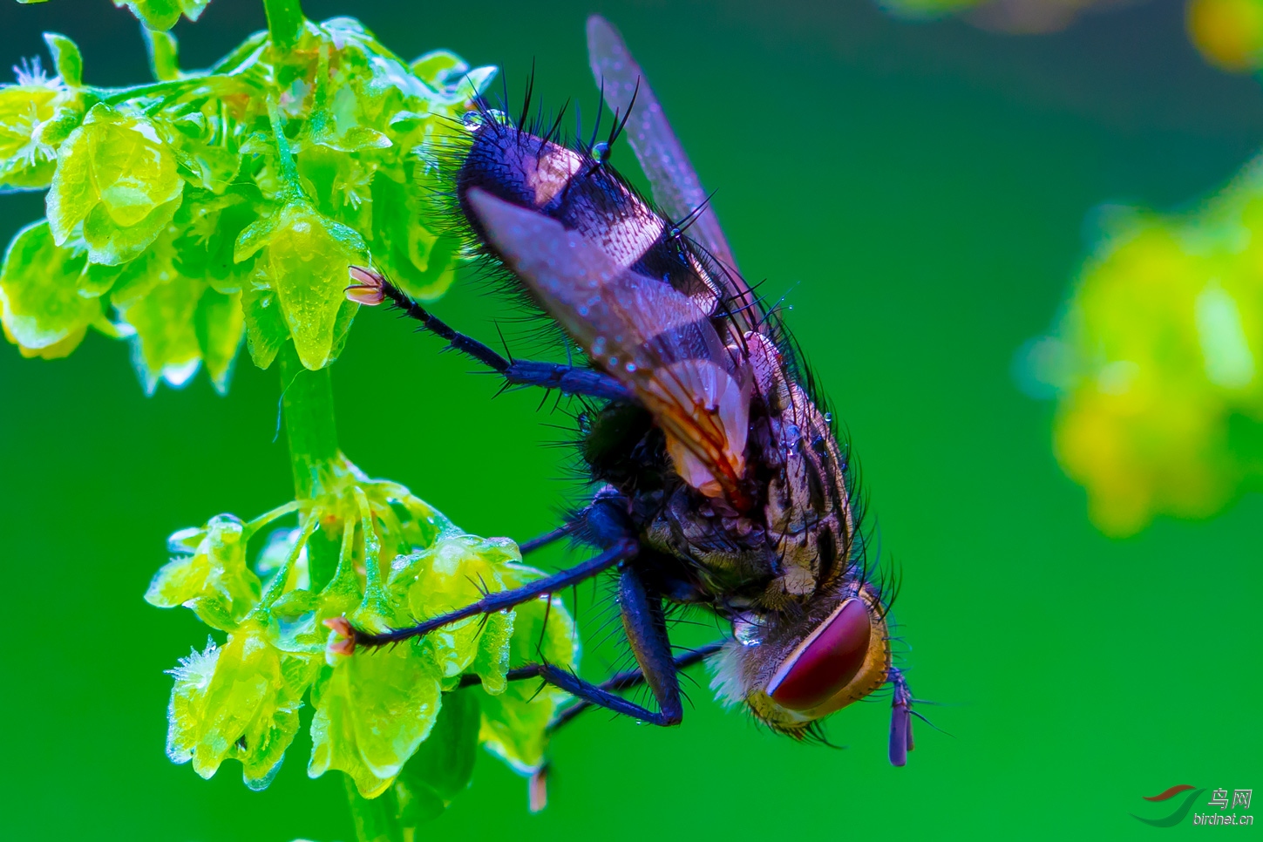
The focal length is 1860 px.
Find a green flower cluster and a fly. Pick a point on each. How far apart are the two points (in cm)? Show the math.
Green flower cluster: at (362, 687), depth ≈ 2.7 cm
Fly: at (674, 425), depth ≈ 3.0 cm
Difference in the image plane ≈ 0.6 cm
Depth difference = 3.0 - 2.7 = 0.3 cm
Total distance = √(difference in the image plane² + depth difference²) = √(0.6² + 0.3²) = 0.7 cm
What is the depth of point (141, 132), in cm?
2.6
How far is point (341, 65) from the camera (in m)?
0.027
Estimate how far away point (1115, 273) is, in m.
0.042
